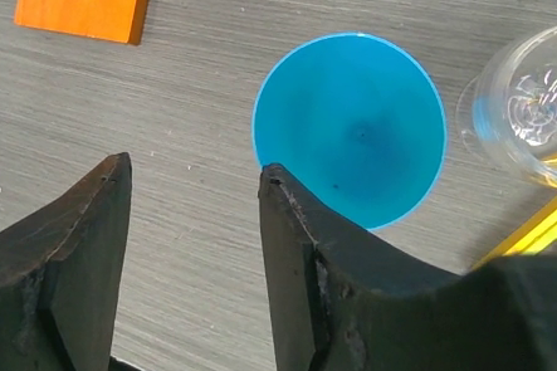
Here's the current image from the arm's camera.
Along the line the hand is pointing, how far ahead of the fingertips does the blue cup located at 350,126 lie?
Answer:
10.2 cm
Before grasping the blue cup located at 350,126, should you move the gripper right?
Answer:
yes
